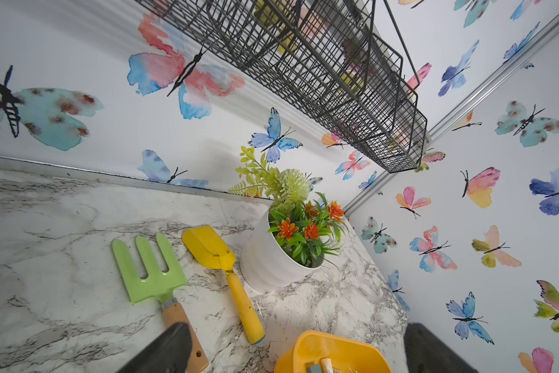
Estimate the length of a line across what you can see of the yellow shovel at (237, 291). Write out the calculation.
Actual size ~ 19.6 cm
Edges: (195, 227), (265, 333)
Size in the image = sqrt((265 - 195)**2 + (333 - 227)**2) = 127 px
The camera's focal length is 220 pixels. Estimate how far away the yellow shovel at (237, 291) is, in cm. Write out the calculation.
Depth = focal length * actual size / size in the image = 220 * 19.6 / 127 = 34.0 cm
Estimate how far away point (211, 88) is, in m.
0.355
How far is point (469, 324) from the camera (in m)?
0.719
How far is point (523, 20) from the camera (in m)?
0.596
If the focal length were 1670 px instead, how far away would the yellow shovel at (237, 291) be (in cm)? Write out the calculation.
Depth = focal length * actual size / size in the image = 1670 * 19.6 / 127 = 257.7 cm
